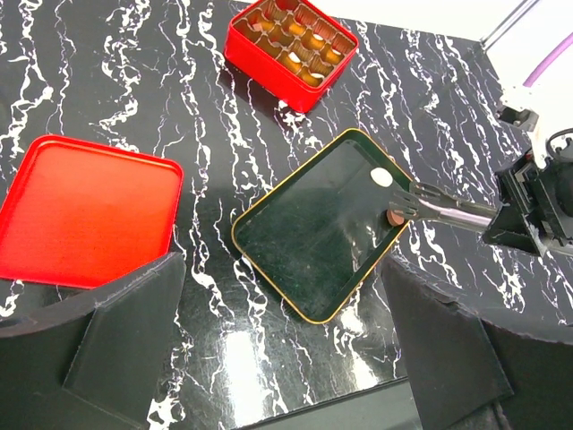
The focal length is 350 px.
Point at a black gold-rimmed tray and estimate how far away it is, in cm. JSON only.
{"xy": [315, 236], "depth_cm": 51.8}
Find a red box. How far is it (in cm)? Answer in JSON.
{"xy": [283, 42], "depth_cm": 60.5}
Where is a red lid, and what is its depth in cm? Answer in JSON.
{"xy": [88, 210], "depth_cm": 43.0}
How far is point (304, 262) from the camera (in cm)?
49.7
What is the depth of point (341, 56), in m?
0.661
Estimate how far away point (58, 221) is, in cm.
41.4
